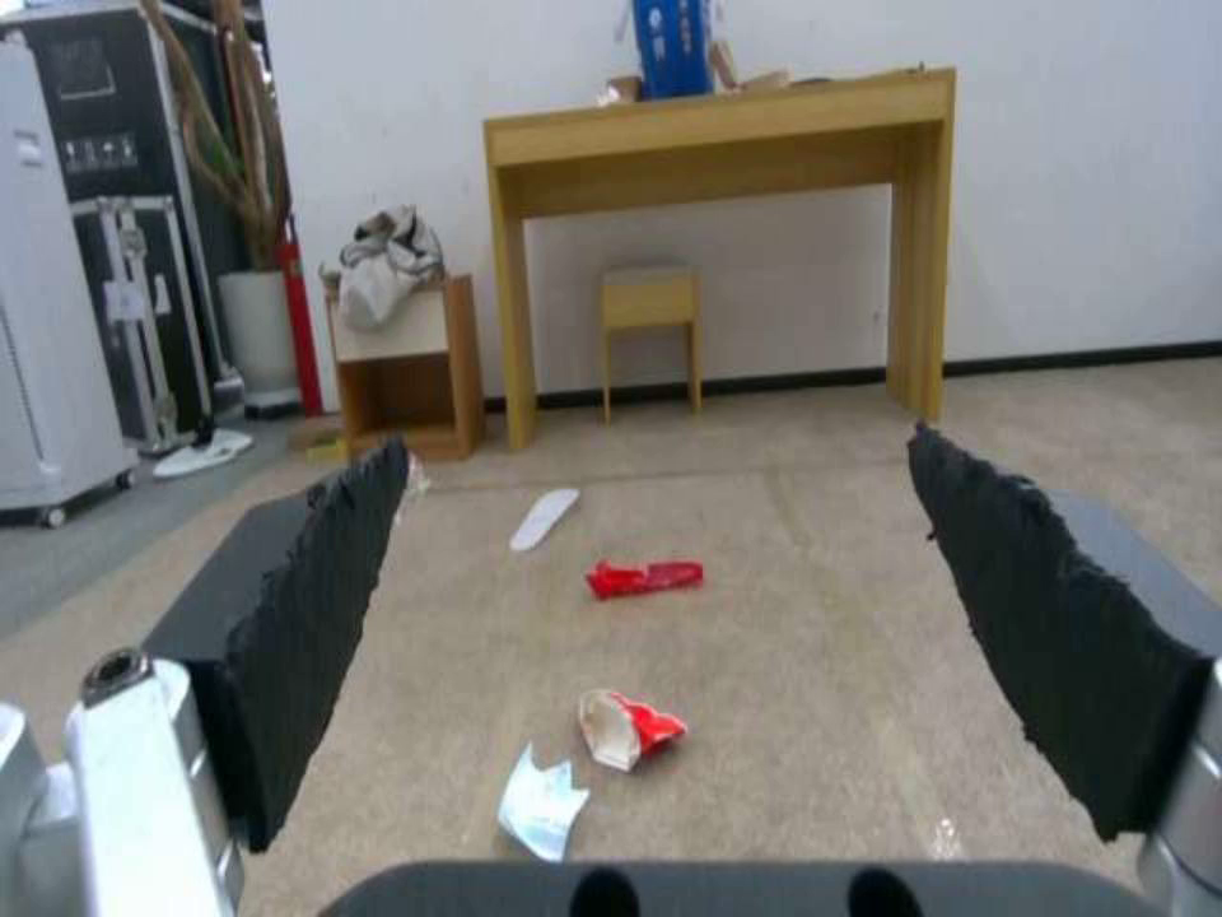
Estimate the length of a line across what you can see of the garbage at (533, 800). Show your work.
Physical size ≈ 9.0 cm
Opposite edges: (506, 789), (574, 817)
Size in pixels = √((574 - 506)² + (817 - 789)²) = 74 px
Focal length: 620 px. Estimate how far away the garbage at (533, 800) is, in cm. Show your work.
Depth = focal length × physical size / size in pixels = 620 × 9.0 / 74 = 75.4 cm
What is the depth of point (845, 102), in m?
1.834
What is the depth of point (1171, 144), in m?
2.128
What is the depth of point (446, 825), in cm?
78.5
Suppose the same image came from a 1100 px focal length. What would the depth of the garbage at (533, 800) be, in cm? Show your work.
Depth = focal length × physical size / size in pixels = 1100 × 9.0 / 74 = 133.8 cm
